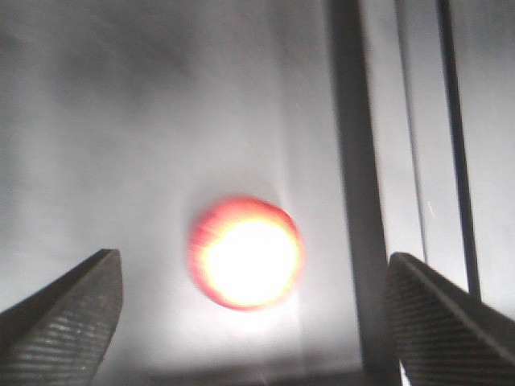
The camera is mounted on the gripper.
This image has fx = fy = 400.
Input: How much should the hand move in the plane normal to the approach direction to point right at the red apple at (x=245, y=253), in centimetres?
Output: Left 0.5 centimetres, down 6.2 centimetres.
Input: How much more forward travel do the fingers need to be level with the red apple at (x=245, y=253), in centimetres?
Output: Roughly 11.7 centimetres.
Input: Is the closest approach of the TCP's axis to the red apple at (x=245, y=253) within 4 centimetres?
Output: No.
